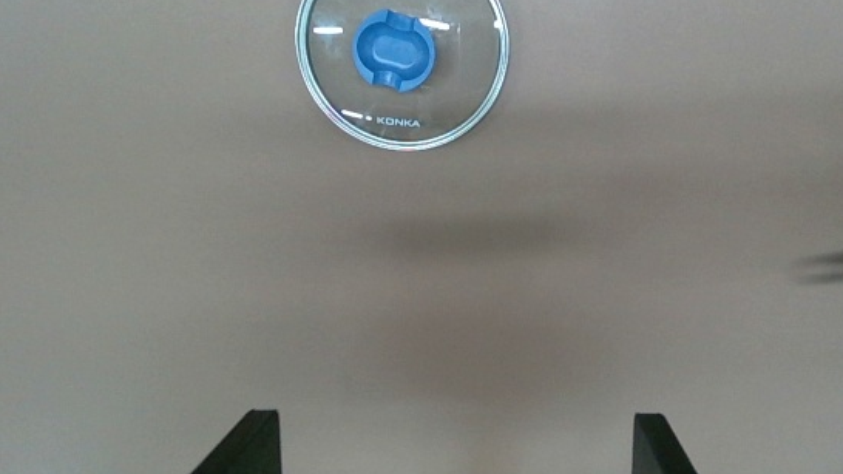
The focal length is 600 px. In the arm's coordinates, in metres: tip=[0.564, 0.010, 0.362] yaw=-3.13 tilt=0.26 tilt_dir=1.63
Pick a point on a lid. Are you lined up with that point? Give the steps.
Lid: pixel (402, 22)
Spot straight below the gripper: (478, 125)
Offset right in the image ≈ -0.054 m
Offset up in the image ≈ 0.088 m
Image right, in the arm's axes = (cos(yaw), sin(yaw)) = (cos(-3.13), sin(-3.13)) = (-1.000, -0.012)
Image up, in the arm's axes = (-sin(yaw), cos(yaw)) = (0.012, -1.000)
Move = offset right · image right + offset up · image up = -0.054 · (-1.000, -0.012) + 0.088 · (0.012, -1.000) = (0.055, -0.087) m
Target = tip + move = (0.564, 0.010) + (0.055, -0.087) = (0.619, -0.077) m
Length of the move = √(0.055² + (-0.087)²) = 0.103 m
Lined up (within 0.02 m)? 0.103 ≥ 0.02, so no
